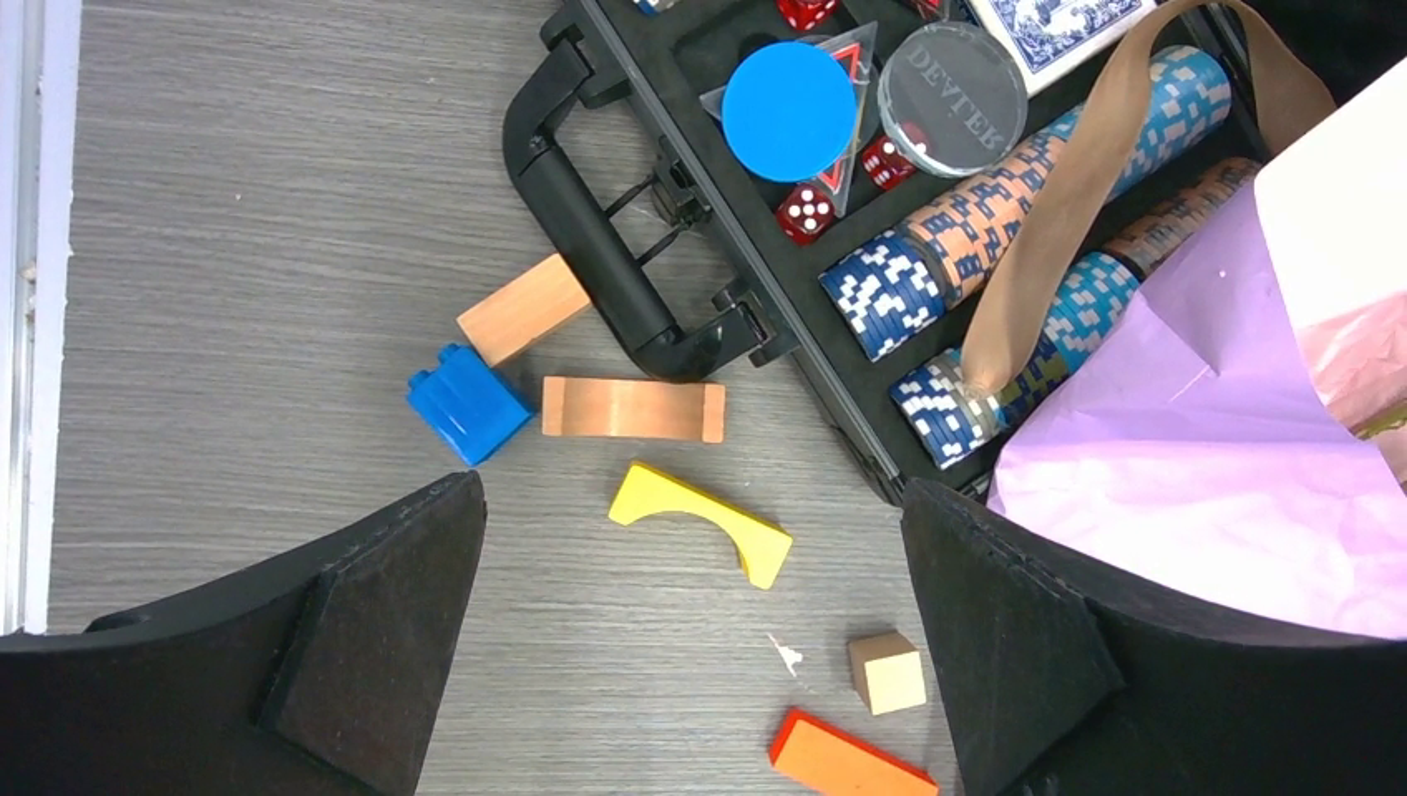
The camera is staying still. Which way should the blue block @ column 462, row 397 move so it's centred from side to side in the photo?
right

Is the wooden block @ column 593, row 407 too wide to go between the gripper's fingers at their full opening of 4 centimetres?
No.

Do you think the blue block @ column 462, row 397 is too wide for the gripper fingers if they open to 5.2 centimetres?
No.

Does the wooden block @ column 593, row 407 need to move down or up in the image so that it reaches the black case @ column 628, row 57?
up

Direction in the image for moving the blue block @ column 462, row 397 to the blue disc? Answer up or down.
up

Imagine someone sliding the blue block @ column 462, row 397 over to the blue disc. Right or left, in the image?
right

